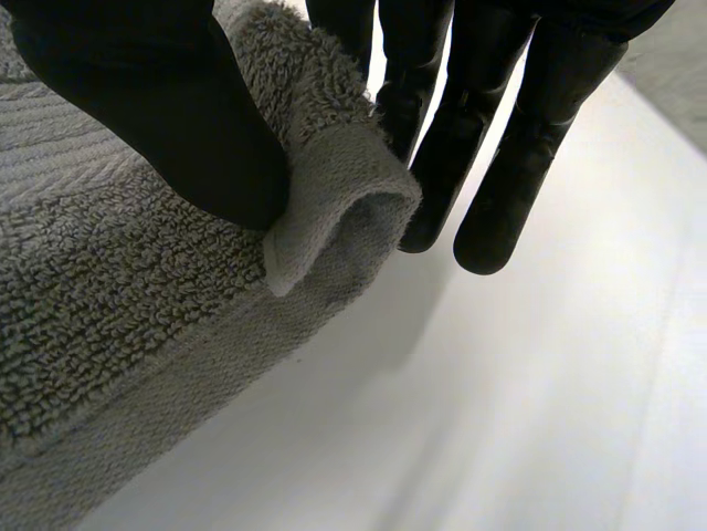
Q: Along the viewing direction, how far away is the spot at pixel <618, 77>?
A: Around 0.482 m.
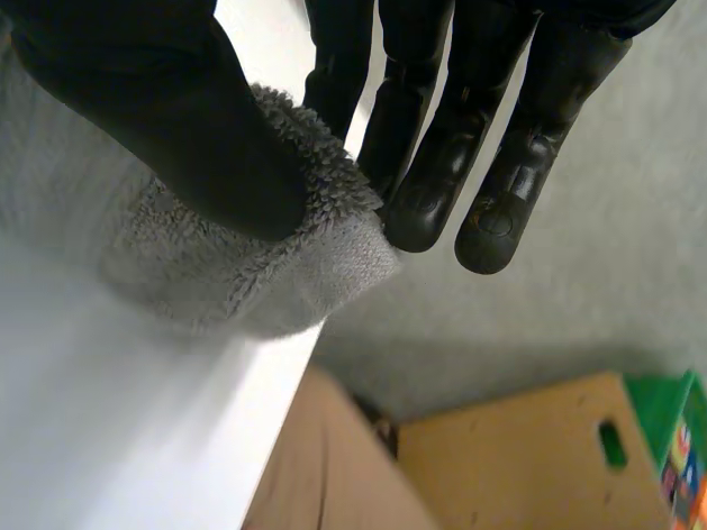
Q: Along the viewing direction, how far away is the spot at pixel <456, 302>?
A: Around 0.834 m.
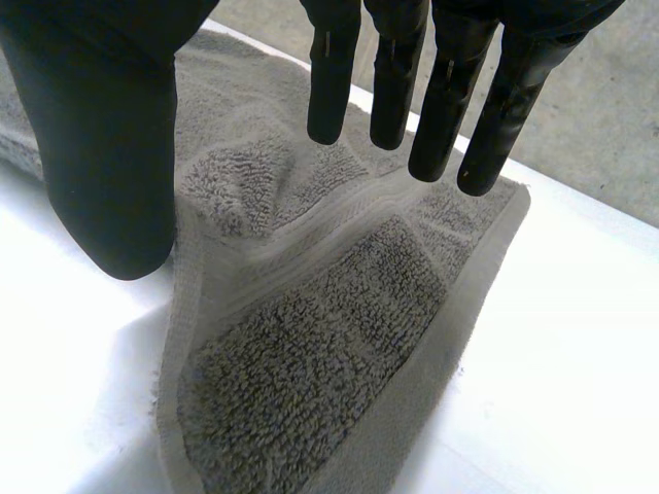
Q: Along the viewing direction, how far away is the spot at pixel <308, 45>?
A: Around 0.689 m.
